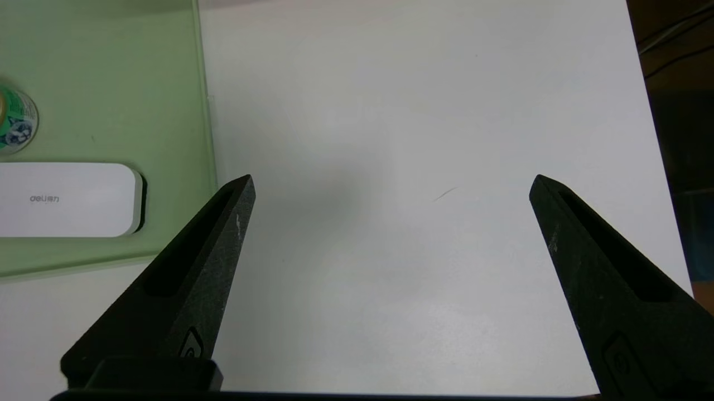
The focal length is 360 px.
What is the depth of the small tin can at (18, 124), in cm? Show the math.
Real size ~ 5.0 cm
Opposite edges: (18, 92), (18, 150)
Apparent size = 150 - 92 = 58 px
Depth = focal length * real size / apparent size = 360 * 5.0 / 58 = 31.0 cm
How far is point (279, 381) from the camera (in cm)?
30.7
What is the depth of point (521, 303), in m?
0.315
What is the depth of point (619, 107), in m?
0.337
